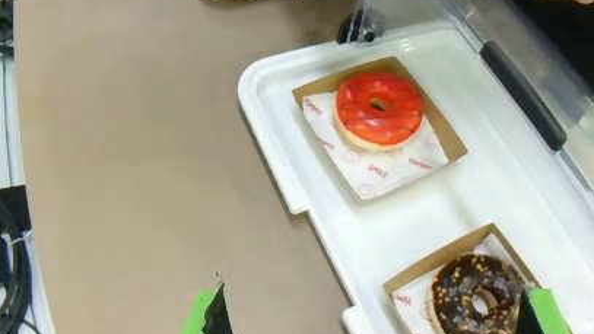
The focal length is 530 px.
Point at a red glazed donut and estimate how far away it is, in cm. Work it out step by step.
Position in the image: (380, 107)
Endpoints: (336, 111), (422, 111)
Apparent span = 422 - 336 = 86 px
Actual span ≈ 8.7 cm
Depth = focal length × actual span / apparent span = 530 × 8.7 / 86 = 53.6 cm
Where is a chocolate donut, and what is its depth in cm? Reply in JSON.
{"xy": [476, 325], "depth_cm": 42.3}
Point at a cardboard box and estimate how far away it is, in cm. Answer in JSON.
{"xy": [470, 241], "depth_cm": 46.7}
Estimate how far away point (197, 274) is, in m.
0.443
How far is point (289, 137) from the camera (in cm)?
52.3
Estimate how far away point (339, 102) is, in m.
0.527
